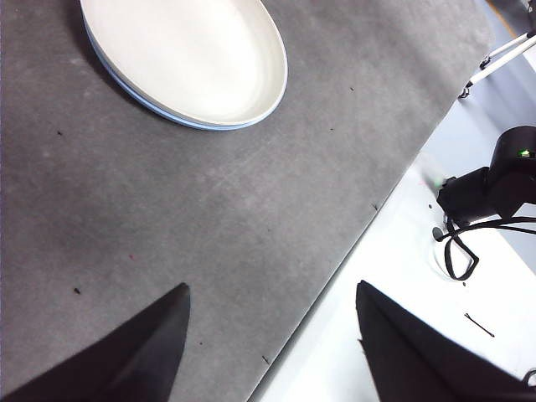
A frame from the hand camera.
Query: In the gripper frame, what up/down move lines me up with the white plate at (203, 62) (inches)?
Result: 2.7 in up.
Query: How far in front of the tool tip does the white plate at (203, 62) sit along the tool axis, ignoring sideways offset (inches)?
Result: Approximately 11.8 in.
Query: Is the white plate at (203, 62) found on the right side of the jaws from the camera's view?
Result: No.
